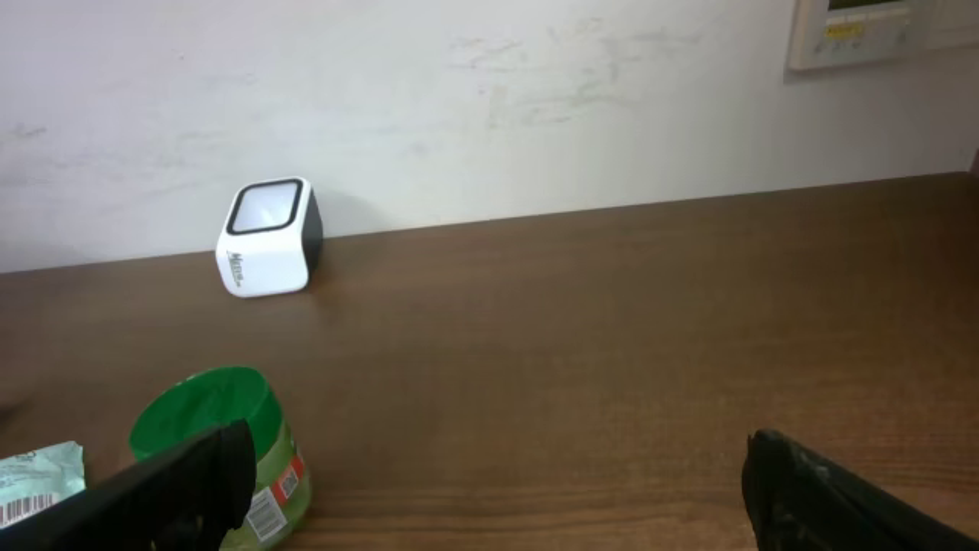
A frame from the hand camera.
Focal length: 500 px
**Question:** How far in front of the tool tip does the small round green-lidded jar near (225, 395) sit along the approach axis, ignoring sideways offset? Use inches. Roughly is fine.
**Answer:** 5

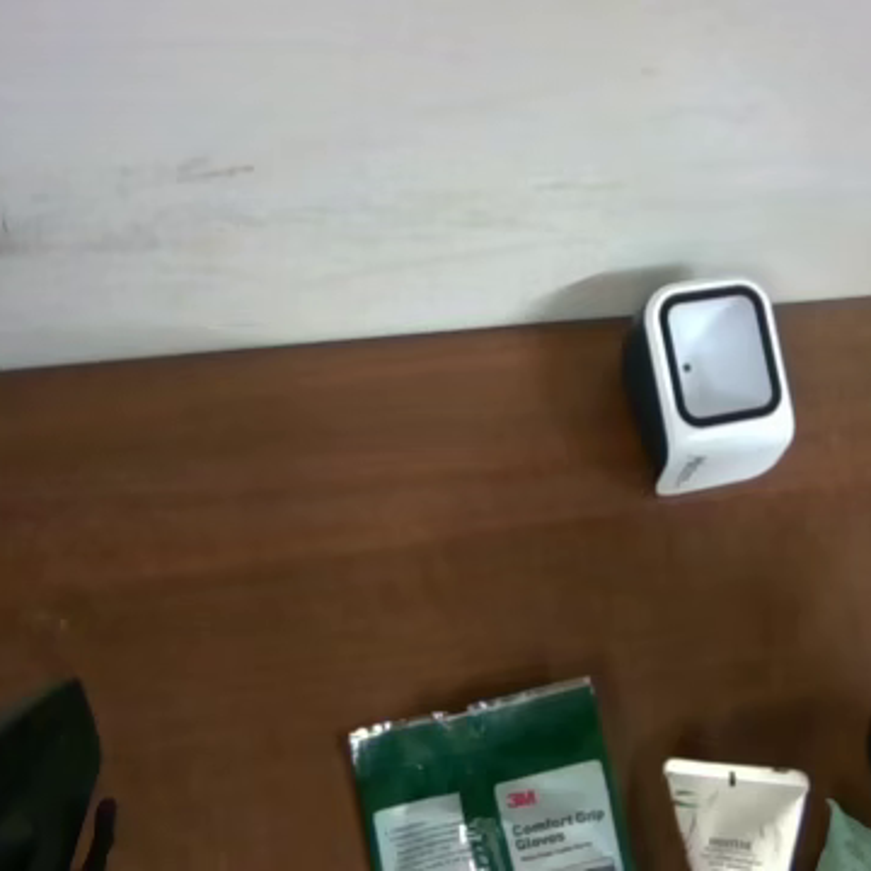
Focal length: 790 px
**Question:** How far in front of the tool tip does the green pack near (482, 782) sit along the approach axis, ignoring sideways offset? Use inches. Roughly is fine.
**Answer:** 9

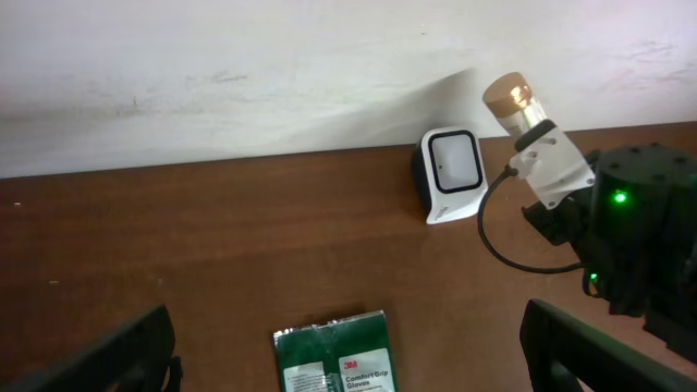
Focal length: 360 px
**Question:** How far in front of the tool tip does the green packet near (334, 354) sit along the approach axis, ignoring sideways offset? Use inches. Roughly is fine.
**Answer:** 9

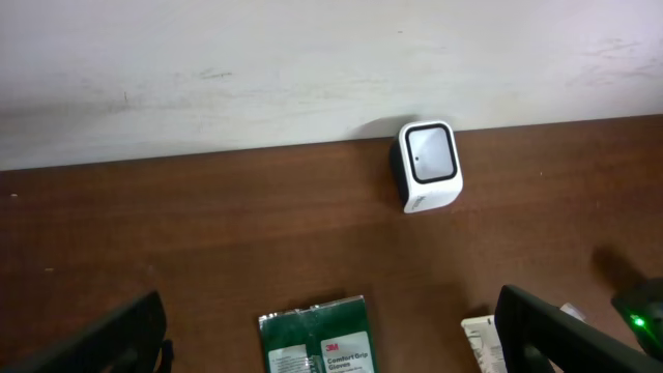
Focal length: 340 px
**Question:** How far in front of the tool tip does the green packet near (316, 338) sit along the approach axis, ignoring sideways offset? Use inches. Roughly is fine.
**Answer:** 9

